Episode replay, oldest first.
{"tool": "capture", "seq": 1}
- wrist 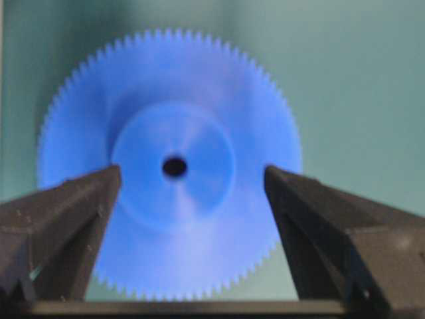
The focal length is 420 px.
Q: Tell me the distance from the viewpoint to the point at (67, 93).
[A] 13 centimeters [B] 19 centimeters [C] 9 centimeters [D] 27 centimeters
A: B
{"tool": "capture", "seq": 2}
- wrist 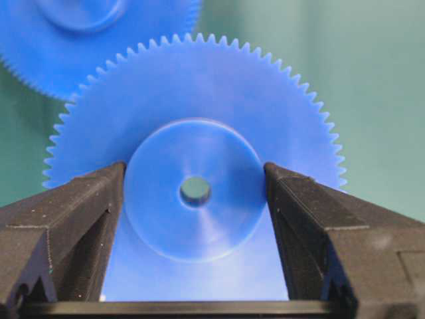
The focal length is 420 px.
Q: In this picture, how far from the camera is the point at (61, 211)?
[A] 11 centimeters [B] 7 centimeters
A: A
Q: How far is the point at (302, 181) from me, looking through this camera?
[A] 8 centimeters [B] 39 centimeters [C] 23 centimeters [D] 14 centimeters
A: D
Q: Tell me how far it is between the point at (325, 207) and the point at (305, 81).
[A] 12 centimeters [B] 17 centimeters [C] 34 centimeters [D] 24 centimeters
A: D
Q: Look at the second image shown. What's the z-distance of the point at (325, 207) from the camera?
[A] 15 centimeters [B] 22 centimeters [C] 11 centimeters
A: C
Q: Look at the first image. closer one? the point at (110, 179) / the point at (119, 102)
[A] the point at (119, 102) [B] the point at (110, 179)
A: B
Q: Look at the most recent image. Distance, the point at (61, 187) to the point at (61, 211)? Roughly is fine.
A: 2 centimeters
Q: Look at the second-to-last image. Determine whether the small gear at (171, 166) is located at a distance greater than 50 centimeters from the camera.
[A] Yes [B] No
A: B
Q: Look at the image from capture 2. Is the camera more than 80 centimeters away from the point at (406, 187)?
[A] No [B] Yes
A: A
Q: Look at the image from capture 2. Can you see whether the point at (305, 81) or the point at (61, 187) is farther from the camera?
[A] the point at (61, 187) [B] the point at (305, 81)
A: B
